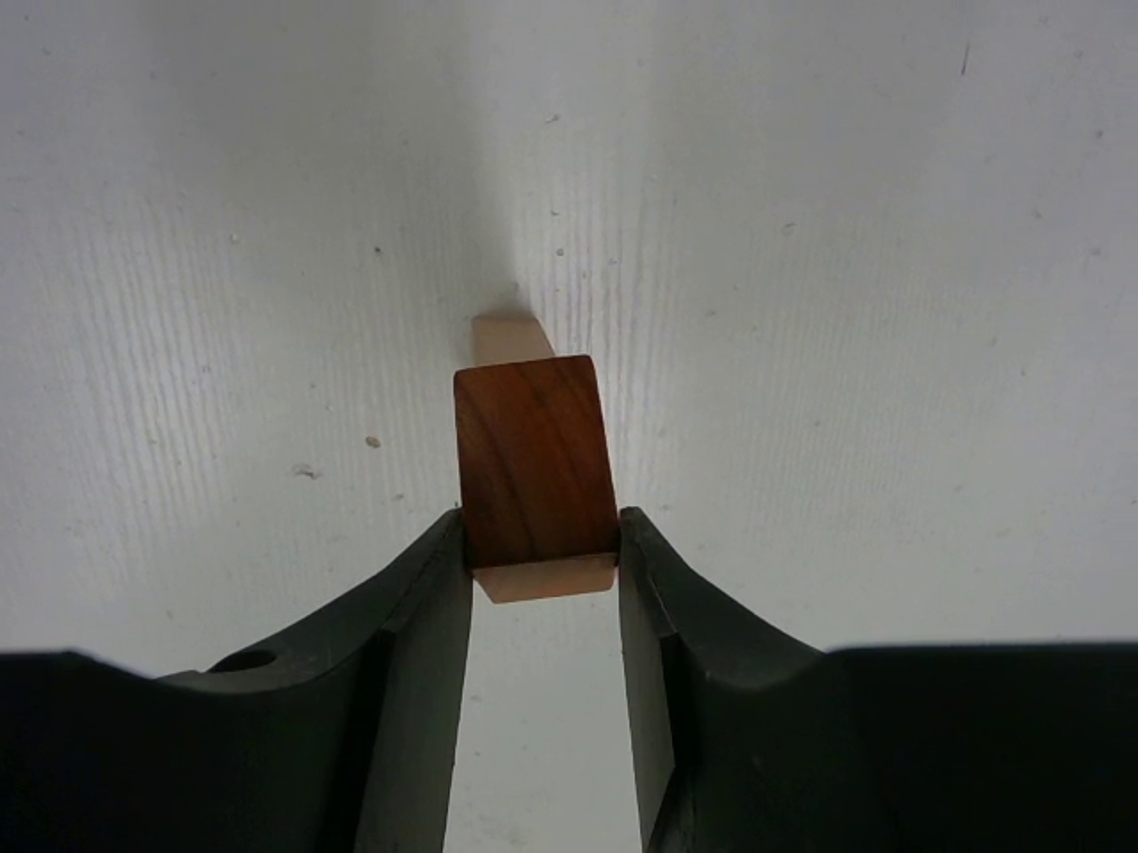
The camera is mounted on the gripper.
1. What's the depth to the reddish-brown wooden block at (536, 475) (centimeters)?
Roughly 14.4 centimeters from the viewpoint.
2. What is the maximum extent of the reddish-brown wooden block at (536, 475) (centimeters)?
Around 5.1 centimeters long.
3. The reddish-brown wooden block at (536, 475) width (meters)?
My estimate is 0.030 meters.
